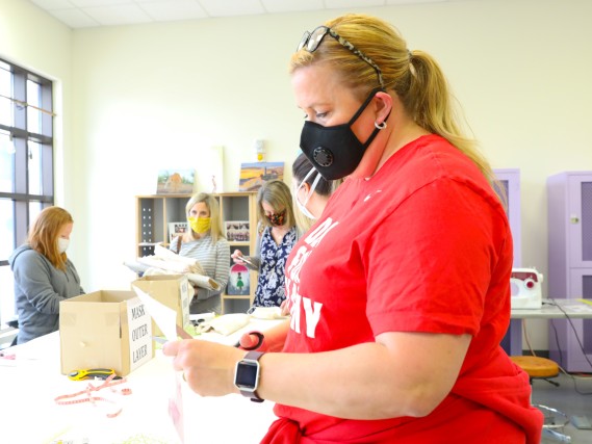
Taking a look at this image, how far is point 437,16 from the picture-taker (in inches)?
194

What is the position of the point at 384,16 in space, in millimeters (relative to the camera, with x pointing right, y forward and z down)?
(861, 4969, -2008)

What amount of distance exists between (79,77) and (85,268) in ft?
6.75

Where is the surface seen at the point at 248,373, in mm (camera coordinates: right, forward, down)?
(-69, 727, 218)

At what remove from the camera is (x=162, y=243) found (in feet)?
16.2

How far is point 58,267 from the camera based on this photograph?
312cm

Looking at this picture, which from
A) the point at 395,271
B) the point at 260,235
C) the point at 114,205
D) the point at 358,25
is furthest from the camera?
the point at 114,205

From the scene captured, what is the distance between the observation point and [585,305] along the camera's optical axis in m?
3.56

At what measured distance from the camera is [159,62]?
527cm

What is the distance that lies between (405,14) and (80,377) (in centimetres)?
454

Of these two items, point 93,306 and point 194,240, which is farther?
point 194,240

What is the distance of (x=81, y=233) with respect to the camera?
5357 millimetres

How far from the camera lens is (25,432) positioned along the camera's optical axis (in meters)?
1.24

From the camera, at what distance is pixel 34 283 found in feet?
9.53

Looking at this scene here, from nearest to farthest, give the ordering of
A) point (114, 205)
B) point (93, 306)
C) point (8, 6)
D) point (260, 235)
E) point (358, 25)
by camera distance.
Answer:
1. point (358, 25)
2. point (93, 306)
3. point (260, 235)
4. point (8, 6)
5. point (114, 205)

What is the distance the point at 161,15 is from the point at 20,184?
217 centimetres

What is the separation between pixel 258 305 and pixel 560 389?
2.66 m

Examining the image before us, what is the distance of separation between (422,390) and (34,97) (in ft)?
18.0

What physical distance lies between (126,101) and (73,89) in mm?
631

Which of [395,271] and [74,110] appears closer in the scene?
[395,271]

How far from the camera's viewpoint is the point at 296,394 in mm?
701

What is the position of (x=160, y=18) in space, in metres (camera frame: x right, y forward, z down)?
(-1.38, 5.16, -2.09)

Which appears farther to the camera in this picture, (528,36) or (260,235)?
(528,36)
